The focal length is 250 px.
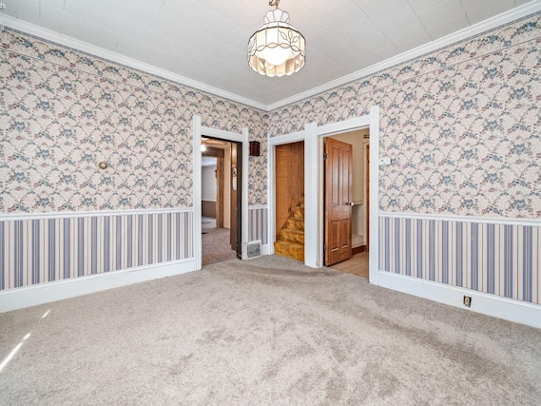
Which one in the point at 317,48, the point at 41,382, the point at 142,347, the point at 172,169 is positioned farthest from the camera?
the point at 172,169

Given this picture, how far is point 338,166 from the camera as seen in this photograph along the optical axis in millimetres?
4288

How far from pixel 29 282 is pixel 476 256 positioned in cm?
462

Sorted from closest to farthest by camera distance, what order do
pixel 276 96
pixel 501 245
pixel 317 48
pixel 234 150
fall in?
pixel 501 245
pixel 317 48
pixel 276 96
pixel 234 150

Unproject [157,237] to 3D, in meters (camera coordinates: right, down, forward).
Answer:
(-1.58, 0.48, 3.49)

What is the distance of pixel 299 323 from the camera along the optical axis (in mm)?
2246

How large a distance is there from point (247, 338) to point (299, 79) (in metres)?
3.37

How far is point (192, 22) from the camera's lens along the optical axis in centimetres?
244

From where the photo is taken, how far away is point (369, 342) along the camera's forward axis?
196 cm

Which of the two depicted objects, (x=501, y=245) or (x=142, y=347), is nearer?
(x=142, y=347)

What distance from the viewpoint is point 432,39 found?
269 centimetres

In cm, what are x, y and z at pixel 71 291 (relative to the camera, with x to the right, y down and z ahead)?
(-224, 100, 283)

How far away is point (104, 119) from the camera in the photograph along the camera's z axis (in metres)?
3.02

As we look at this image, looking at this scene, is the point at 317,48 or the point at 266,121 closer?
the point at 317,48

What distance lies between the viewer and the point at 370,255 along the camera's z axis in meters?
3.33

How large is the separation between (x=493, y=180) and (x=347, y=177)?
88.5 inches

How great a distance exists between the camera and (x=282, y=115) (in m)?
4.53

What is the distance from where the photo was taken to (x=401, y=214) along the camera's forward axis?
3.06m

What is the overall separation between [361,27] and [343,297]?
2871 millimetres

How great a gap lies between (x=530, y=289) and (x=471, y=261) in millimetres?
461

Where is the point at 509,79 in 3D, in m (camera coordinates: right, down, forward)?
(2.25, -1.16, 2.32)

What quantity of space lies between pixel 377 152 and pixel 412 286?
1704 millimetres

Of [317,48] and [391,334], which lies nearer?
[391,334]
